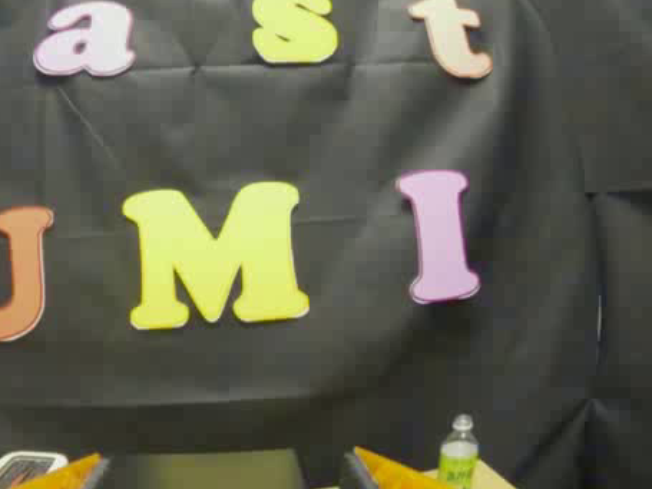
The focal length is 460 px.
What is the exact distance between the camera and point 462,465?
61.4 centimetres

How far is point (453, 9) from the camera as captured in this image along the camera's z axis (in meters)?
1.025

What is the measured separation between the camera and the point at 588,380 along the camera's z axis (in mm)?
963

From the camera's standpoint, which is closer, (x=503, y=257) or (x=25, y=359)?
(x=25, y=359)

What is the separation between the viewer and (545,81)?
3.315 feet

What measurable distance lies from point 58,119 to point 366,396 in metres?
0.933

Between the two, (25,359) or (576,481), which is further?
(576,481)

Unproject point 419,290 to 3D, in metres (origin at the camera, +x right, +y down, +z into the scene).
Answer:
(0.193, 0.104, 0.932)

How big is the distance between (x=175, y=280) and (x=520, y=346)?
0.769 m

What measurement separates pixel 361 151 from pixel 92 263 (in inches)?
24.02

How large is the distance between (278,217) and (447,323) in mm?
433

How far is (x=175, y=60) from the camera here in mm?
904

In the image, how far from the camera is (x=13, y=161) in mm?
799

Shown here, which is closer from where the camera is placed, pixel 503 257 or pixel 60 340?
pixel 60 340

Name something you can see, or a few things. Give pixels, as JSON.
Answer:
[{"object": "small clear bottle", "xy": [457, 453]}]

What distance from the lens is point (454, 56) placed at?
1.007 m

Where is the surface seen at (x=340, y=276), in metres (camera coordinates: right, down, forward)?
(0.029, 0.071, 0.916)

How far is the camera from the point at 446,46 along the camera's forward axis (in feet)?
3.306
